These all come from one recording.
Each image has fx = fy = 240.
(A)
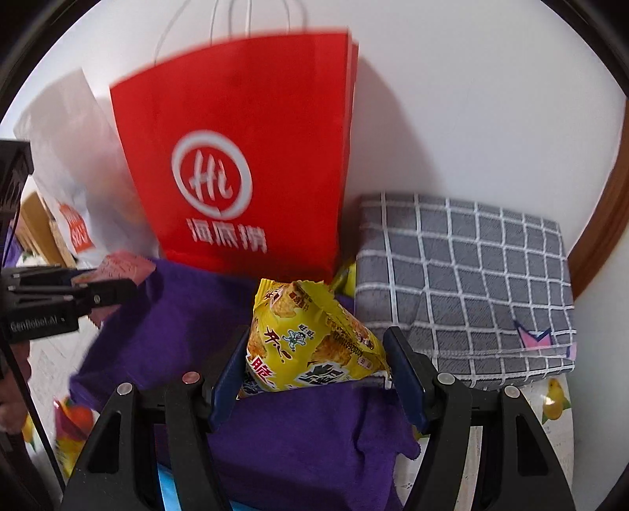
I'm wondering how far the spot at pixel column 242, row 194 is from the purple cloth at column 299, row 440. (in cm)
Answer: 21.7 centimetres
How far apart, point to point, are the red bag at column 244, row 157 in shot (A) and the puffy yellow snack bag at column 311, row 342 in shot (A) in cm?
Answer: 14.9 centimetres
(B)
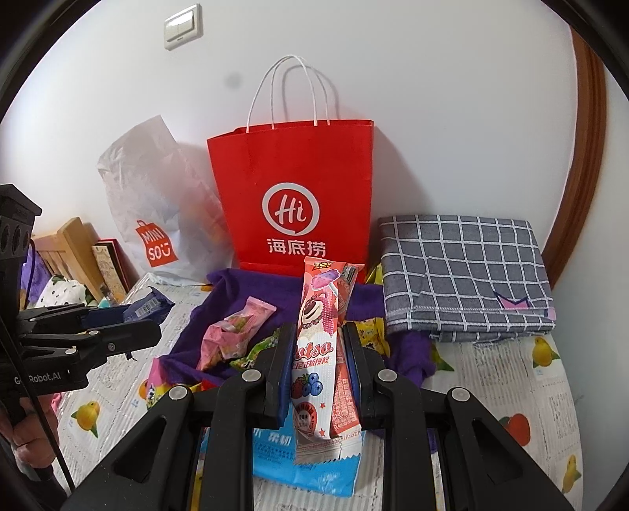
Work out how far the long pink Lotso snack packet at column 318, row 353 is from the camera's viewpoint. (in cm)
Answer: 9.2 centimetres
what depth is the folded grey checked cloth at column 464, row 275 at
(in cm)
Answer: 34.6 centimetres
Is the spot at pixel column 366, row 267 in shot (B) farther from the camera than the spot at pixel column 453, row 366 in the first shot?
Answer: yes
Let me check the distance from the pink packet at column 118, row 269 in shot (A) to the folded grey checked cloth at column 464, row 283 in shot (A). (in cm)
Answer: 33.6 centimetres
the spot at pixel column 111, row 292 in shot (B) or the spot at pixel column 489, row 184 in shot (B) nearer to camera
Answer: the spot at pixel column 489, row 184 in shot (B)
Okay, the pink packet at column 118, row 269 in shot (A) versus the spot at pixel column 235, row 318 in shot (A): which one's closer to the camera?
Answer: the pink packet at column 118, row 269 in shot (A)
